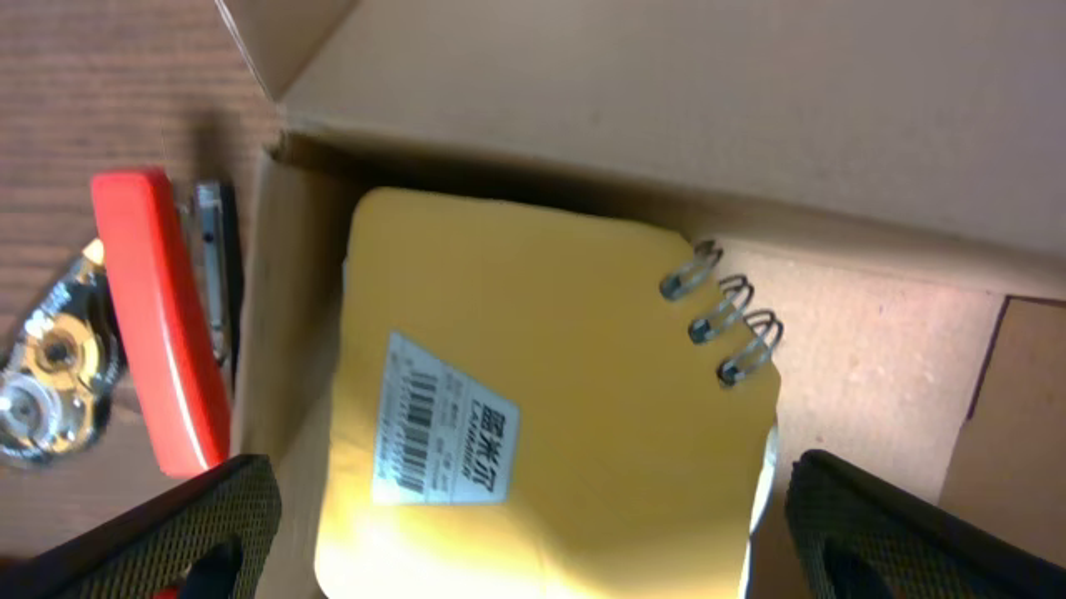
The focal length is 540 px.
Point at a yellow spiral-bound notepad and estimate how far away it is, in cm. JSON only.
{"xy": [545, 438], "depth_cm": 9.0}
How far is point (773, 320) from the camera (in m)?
0.175
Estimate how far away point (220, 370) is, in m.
0.201
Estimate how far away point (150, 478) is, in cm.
21.4
